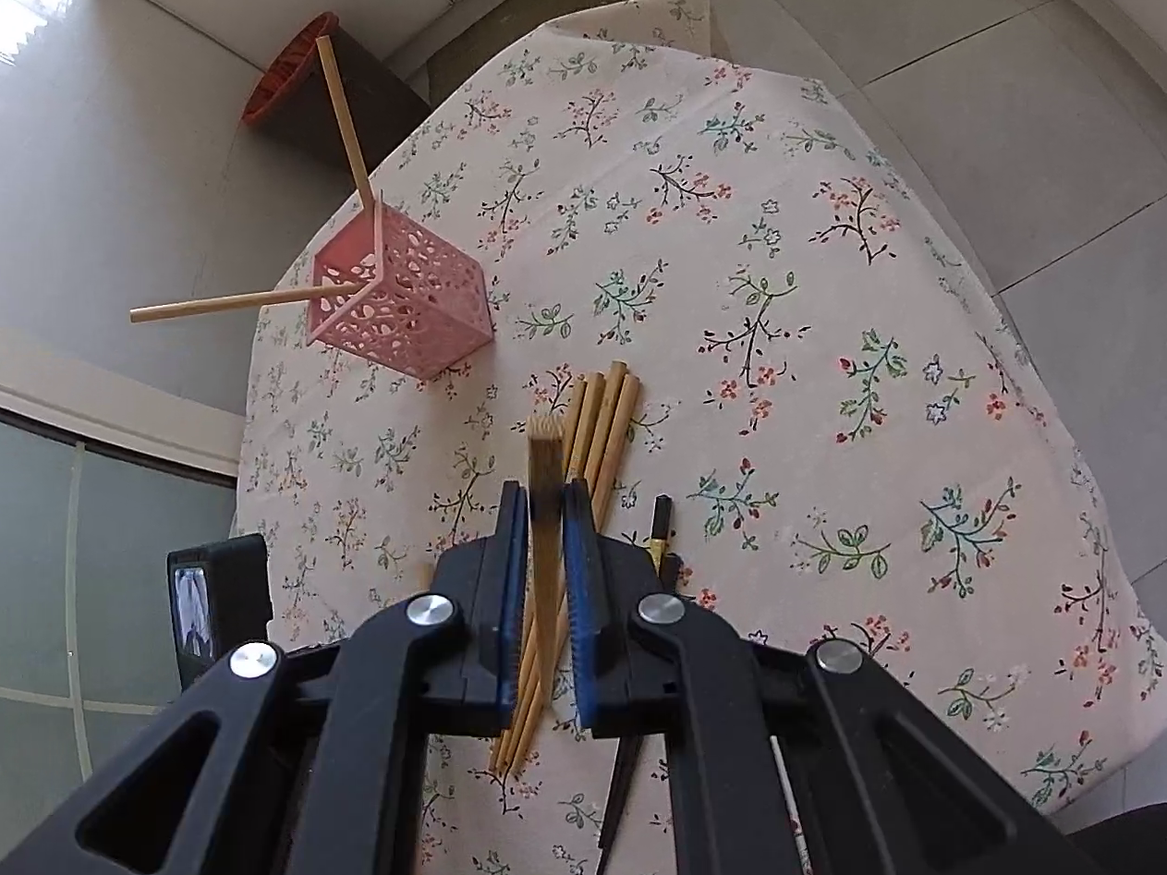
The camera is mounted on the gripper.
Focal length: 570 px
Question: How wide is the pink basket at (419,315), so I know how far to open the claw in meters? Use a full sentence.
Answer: The width across the pink basket at (419,315) works out to 0.093 m.

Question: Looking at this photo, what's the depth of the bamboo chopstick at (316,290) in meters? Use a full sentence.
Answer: The camera is separated from the bamboo chopstick at (316,290) by 0.343 m.

